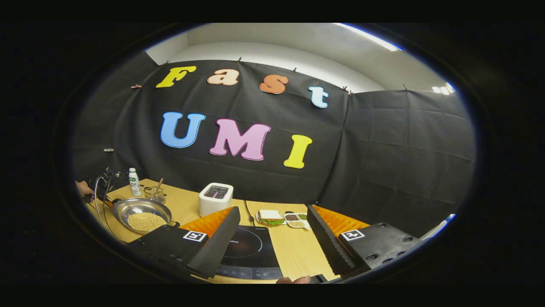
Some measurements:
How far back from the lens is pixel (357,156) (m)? 0.848 m.
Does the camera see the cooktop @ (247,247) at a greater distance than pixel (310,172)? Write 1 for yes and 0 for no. 0
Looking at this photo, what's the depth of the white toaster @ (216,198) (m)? 0.465 m.
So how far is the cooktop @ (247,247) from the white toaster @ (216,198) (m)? 0.252 m.
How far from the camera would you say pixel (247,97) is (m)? 0.760 m.
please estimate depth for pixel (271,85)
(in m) 0.777 m.
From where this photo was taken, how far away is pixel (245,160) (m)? 0.839 m.
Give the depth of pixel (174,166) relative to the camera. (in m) 0.728 m.
